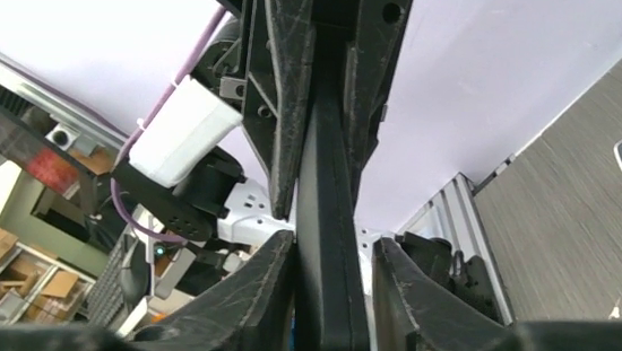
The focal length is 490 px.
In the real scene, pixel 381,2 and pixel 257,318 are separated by 14 cm, point to point.
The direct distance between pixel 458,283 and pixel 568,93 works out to 37 cm.
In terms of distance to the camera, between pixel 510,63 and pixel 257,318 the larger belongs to pixel 510,63.
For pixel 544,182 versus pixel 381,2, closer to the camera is pixel 381,2.
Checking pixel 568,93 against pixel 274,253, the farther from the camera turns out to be pixel 568,93.
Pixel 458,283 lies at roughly 61 cm from the camera.
